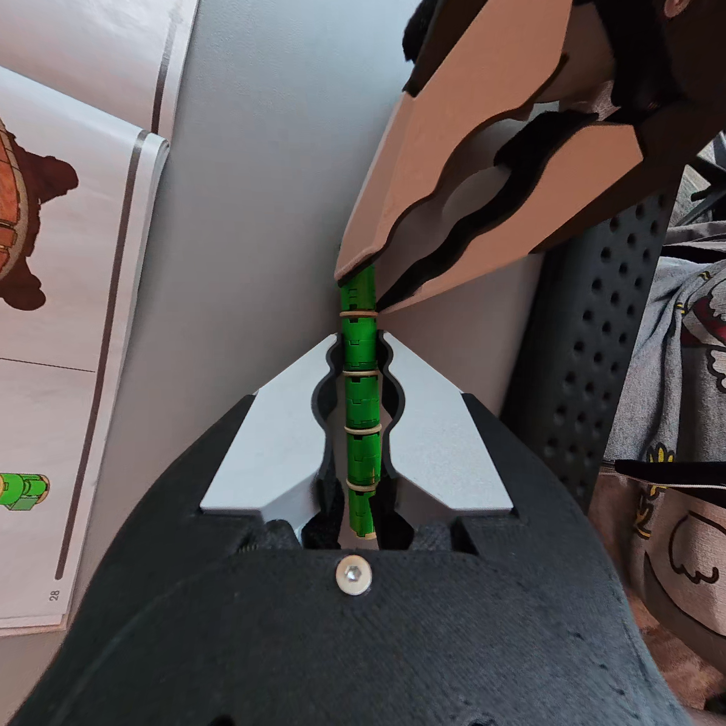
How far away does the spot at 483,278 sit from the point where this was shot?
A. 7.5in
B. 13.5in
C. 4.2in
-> A
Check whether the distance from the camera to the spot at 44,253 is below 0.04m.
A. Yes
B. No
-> B
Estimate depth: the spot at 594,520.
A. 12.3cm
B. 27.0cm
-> B
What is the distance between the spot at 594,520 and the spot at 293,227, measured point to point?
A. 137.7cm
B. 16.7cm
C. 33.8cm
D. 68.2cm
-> C
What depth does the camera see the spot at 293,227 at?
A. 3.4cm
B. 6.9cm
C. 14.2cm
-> C
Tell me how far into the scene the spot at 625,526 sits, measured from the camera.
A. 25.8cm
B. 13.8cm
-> A
